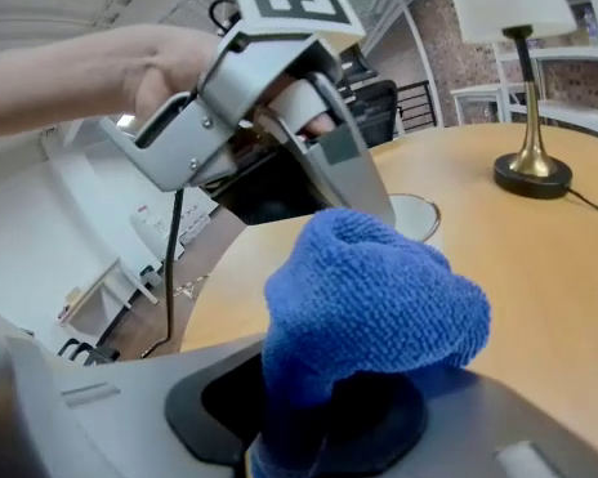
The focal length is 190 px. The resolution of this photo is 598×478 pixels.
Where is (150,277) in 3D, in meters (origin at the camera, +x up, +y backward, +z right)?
(-0.634, -2.745, -2.462)

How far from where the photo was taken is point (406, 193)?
304 millimetres

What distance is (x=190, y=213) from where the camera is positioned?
12.774 ft

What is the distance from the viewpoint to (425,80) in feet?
8.21

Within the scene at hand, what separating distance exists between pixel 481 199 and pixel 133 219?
14.175ft

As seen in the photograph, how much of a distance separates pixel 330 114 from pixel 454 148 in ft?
1.57

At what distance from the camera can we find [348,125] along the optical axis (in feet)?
0.29

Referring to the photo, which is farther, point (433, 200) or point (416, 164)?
point (416, 164)

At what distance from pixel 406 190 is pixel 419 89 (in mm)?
4065

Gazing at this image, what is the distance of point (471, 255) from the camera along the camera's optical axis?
15.8 cm

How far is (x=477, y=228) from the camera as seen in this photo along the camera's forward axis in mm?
177

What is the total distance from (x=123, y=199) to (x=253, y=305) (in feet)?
14.06

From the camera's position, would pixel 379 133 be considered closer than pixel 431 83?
Yes

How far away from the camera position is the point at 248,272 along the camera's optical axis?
12.35 inches

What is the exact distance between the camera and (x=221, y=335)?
220 mm

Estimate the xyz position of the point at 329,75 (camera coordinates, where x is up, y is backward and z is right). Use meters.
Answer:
(0.079, -0.077, 0.014)

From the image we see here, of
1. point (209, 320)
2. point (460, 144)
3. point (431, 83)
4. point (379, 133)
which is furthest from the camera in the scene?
point (431, 83)

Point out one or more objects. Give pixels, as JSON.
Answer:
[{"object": "blue cloth", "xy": [370, 300]}]
